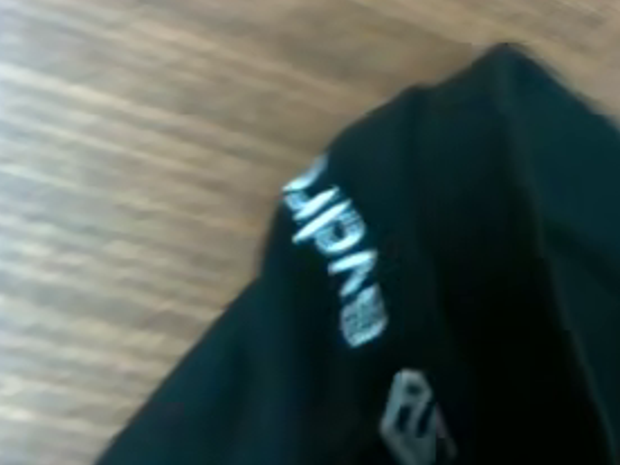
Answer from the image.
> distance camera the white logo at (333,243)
12.2cm
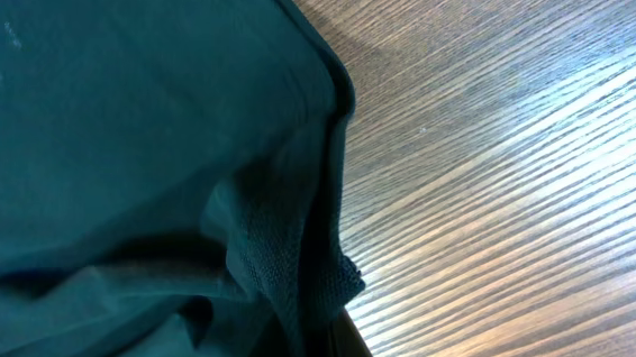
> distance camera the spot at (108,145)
18.7cm
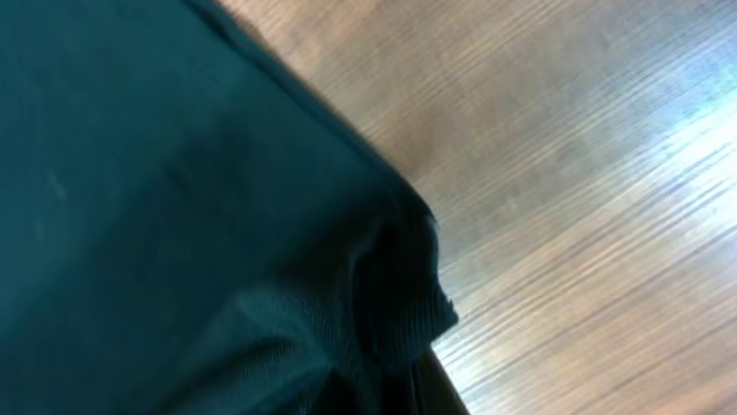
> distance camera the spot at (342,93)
17.5cm
